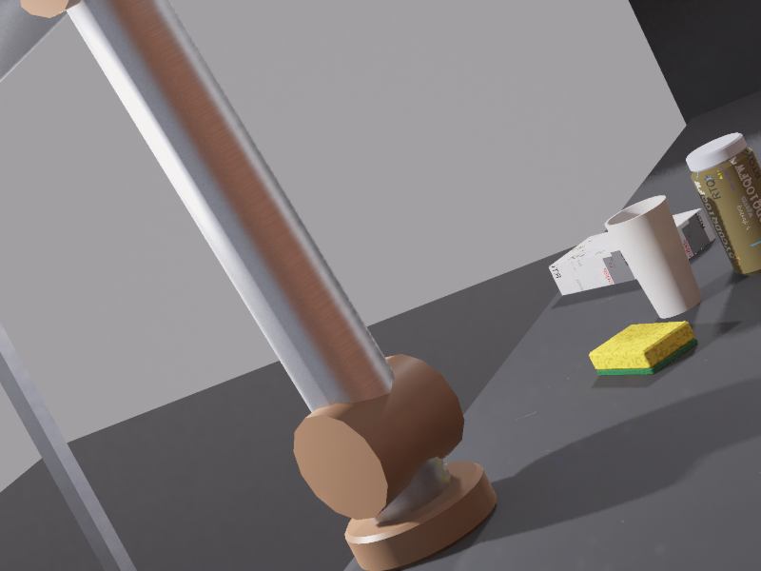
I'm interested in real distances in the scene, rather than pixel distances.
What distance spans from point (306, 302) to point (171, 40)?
0.24 metres

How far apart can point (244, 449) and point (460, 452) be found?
455.5 centimetres

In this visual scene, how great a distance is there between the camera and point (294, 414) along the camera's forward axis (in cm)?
637.1

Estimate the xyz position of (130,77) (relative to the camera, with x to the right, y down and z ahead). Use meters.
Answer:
(-0.203, -0.169, 1.458)

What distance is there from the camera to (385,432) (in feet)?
4.81

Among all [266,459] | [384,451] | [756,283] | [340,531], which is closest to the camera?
[384,451]

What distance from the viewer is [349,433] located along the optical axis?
145.9cm

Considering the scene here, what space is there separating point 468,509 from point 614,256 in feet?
2.05

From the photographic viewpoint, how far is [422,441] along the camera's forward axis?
1.49 metres

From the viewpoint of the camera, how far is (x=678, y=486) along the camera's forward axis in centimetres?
136.3

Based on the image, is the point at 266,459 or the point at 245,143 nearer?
the point at 245,143

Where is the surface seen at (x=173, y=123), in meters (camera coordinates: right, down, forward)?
(-0.168, -0.132, 1.459)

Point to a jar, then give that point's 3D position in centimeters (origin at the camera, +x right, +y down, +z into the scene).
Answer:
(731, 197), at (35.0, -8.8, 178.6)

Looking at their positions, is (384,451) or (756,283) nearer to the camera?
(384,451)

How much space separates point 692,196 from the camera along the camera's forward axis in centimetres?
229.8

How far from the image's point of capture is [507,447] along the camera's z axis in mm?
1664

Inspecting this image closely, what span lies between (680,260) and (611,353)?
0.16 m

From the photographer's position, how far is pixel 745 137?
8.184 ft
